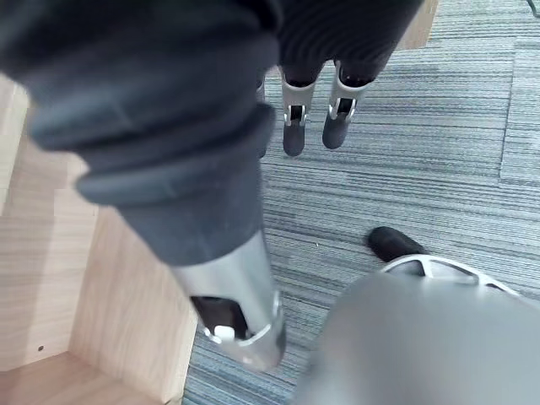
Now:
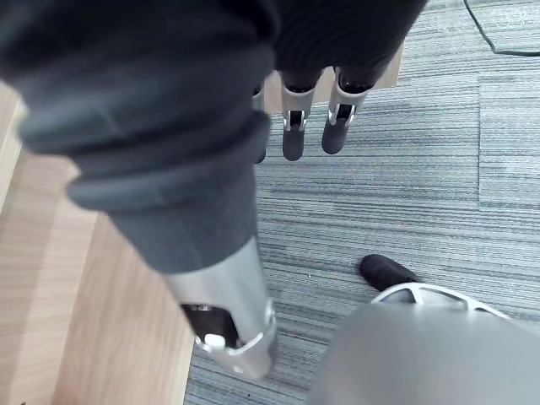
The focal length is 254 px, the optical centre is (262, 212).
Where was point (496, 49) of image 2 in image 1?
[537, 12]
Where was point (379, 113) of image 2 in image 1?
[404, 77]
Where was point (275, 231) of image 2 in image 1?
[285, 199]
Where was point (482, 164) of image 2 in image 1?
[507, 139]
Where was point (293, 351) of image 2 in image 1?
[296, 313]
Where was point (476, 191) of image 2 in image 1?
[497, 167]
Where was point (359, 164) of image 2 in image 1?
[377, 133]
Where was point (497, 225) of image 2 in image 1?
[515, 203]
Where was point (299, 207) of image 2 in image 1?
[312, 176]
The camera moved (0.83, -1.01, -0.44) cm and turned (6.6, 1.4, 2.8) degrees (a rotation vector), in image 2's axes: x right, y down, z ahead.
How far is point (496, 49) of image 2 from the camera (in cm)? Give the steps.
In image 1: (537, 12)
Lens distortion: too large to triangulate
Depth by eye ≈ 54.0 cm
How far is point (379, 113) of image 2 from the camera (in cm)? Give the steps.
In image 1: (404, 77)
Lens distortion: small
Without the rotation = (404, 77) rotated by (-6.6, -1.4, -2.8) degrees = (383, 108)
Disparity in y = 108 - 113 = -5 px, too small to triangulate
Depth by eye ≈ 60.3 cm
